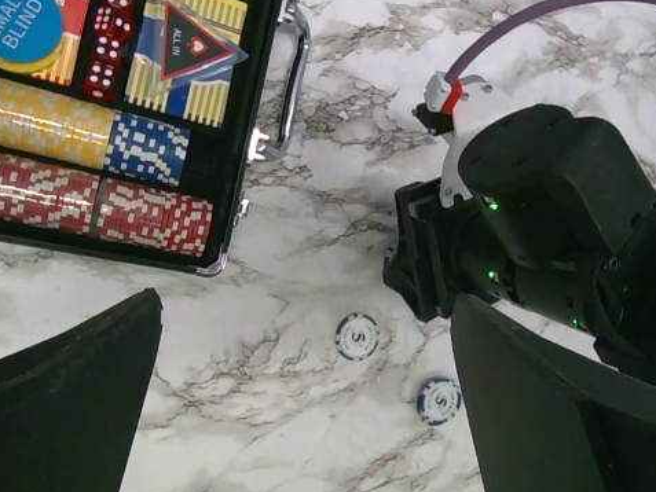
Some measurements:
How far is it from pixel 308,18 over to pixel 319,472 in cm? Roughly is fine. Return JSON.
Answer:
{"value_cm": 37}
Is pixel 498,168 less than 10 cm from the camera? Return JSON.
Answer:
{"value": false}
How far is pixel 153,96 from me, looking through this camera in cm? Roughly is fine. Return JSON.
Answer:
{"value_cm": 35}
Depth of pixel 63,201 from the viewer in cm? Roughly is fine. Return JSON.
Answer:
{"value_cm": 32}
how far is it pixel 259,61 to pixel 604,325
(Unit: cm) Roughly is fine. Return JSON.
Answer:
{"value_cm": 27}
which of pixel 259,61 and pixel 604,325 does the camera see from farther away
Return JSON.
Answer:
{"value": "pixel 259,61"}
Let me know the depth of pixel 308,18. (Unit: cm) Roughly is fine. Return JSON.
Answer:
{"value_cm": 42}
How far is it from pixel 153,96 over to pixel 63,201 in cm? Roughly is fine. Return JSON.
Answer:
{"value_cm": 9}
